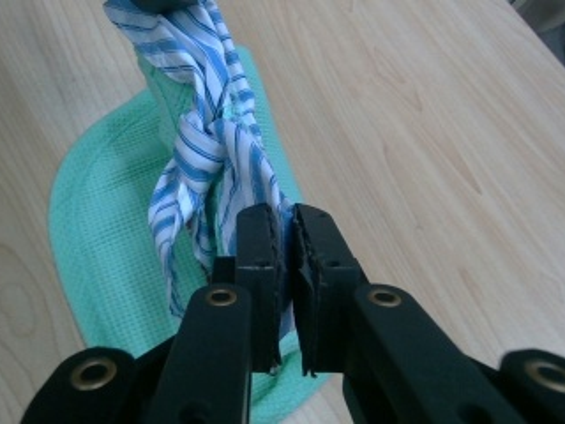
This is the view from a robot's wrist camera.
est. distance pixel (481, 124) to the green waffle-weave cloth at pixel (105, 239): 27.7 centimetres.
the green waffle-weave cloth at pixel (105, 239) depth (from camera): 17.7 centimetres.
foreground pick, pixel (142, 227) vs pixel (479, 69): Pixel (142, 227).
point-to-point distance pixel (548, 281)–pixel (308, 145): 17.8 centimetres.
